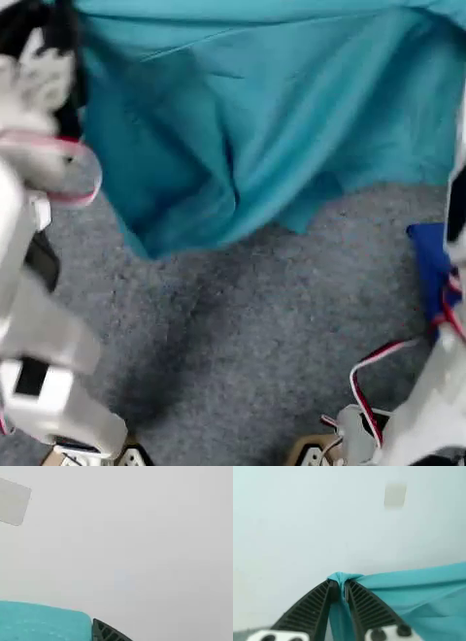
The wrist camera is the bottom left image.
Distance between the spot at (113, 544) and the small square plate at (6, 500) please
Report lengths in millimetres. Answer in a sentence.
The small square plate at (6, 500) lies at a distance from the spot at (113, 544) of about 172 mm.
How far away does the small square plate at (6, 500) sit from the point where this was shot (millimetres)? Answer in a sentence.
The small square plate at (6, 500) has a depth from the camera of 430 mm.
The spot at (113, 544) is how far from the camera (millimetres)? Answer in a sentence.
The distance between the camera and the spot at (113, 544) comes out to 485 mm.
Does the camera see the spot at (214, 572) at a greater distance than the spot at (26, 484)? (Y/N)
Y.
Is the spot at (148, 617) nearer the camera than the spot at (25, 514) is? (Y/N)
N.
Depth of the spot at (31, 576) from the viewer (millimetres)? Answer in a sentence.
The estimated depth of the spot at (31, 576) from the camera is 468 mm.
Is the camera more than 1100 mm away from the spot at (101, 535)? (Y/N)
N.
